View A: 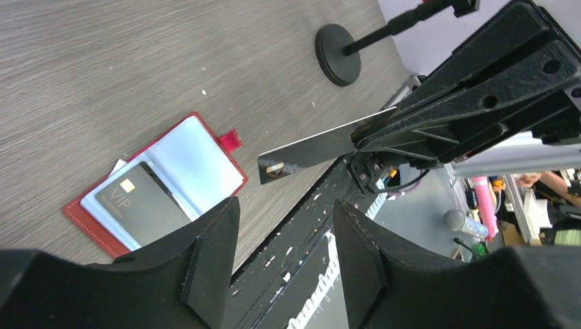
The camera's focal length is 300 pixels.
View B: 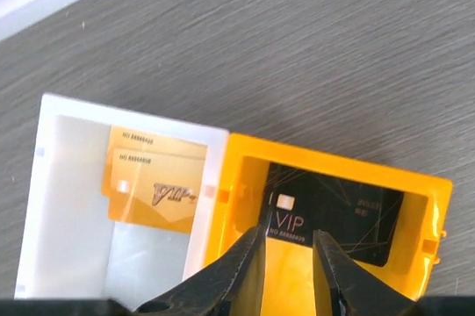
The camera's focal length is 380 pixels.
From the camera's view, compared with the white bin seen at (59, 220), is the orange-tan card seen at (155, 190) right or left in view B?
right

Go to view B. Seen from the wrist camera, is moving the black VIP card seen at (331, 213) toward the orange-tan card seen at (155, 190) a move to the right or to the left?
left

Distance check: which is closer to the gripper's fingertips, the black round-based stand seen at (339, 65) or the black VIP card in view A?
the black VIP card

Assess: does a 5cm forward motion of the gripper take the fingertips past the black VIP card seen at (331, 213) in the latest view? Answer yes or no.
no

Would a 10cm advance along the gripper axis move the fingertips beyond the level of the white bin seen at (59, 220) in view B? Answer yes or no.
yes

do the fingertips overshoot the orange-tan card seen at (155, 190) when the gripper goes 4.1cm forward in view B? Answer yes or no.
no

